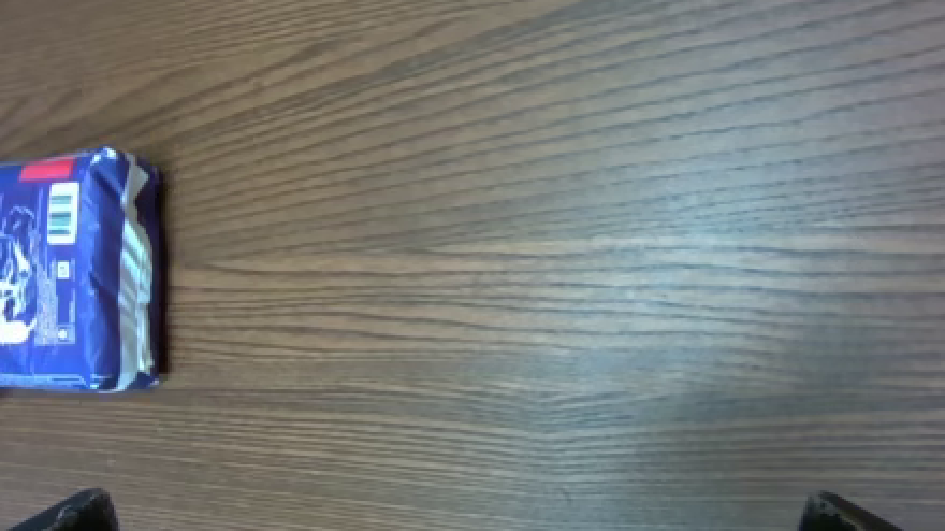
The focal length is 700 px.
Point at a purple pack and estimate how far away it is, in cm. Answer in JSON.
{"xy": [52, 312], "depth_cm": 37.5}
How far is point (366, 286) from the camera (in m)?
0.372
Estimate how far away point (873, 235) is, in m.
0.293
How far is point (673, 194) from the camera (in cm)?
32.2
